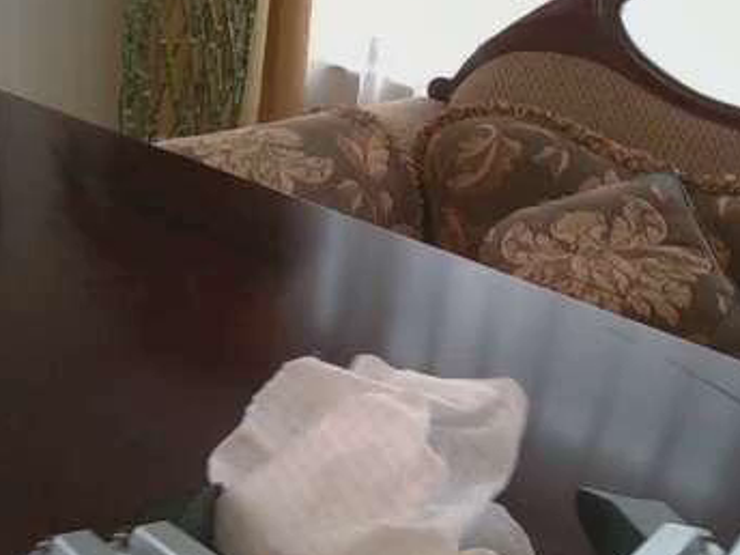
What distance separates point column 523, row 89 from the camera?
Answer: Looks like 5.1 feet.
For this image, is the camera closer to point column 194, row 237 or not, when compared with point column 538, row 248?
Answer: yep
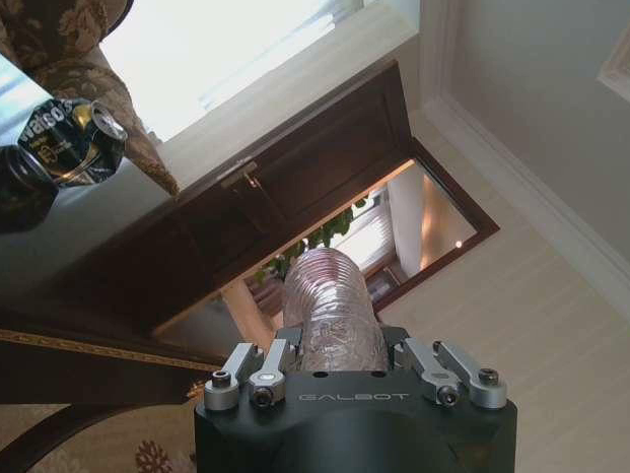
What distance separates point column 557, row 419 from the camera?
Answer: Looks like 6.8 feet.
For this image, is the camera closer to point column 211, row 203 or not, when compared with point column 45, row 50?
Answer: nope
